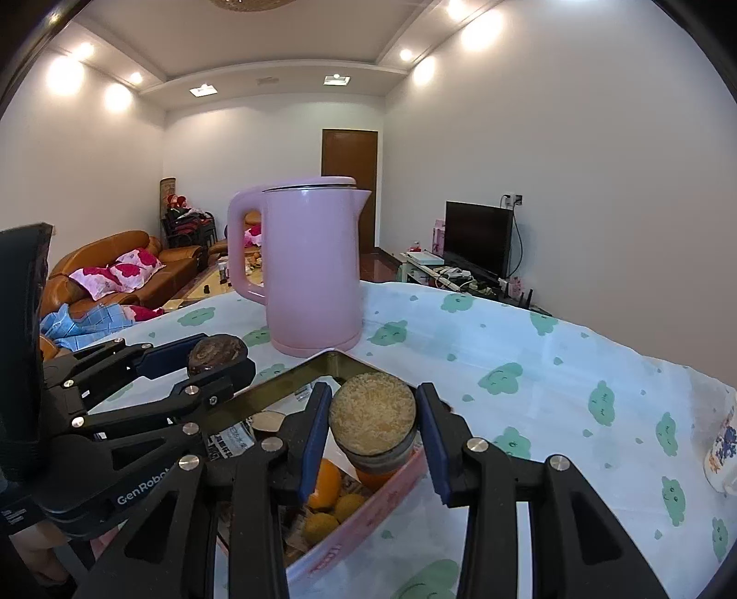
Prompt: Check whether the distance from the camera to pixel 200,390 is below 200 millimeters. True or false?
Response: true

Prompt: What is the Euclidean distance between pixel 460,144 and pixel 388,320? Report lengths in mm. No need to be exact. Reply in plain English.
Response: approx 2284 millimeters

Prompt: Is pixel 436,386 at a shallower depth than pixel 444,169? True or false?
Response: true

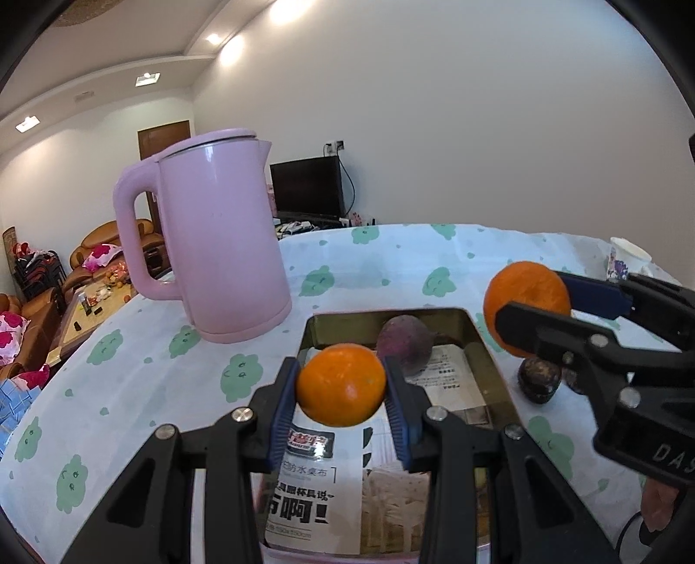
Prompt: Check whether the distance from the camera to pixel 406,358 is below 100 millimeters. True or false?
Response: false

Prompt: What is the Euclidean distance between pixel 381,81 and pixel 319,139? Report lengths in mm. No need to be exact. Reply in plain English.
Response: approx 677 millimeters

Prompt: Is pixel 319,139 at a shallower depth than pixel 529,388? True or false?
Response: false

